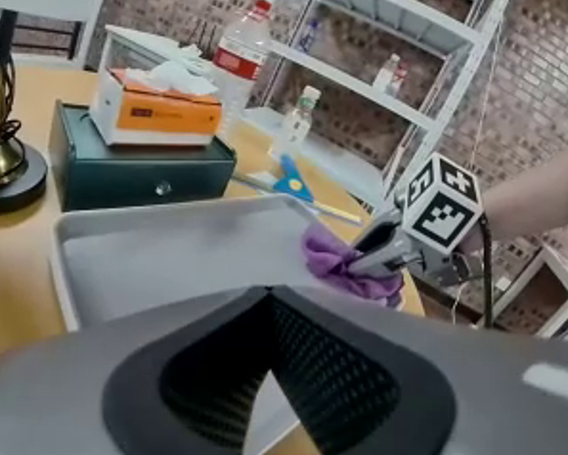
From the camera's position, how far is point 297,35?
1558 millimetres

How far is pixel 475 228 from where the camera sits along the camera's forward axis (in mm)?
317

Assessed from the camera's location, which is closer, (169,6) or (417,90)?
(417,90)

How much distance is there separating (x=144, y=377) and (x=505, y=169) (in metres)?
2.033

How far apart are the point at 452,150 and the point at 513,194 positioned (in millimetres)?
1571

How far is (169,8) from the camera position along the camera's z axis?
1801mm

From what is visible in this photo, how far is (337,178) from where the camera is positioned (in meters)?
1.303

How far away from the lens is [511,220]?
29.5 cm

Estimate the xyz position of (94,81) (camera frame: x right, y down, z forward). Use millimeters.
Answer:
(-483, -346, 571)

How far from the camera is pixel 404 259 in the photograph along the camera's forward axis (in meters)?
0.346

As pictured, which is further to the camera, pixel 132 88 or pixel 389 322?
pixel 132 88

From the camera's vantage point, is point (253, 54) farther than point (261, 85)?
No

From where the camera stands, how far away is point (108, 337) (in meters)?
0.074

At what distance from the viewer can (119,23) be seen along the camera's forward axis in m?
2.001

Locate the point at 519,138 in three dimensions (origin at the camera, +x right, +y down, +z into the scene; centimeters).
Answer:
(141.9, -44.0, 142.1)

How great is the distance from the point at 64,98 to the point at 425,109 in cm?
172.7

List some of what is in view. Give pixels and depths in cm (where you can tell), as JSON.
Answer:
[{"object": "tray", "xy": [163, 245], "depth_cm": 31.7}, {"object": "cloth", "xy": [333, 257], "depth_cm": 39.2}, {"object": "white shelf", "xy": [406, 14]}]

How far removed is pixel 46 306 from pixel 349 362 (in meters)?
0.254
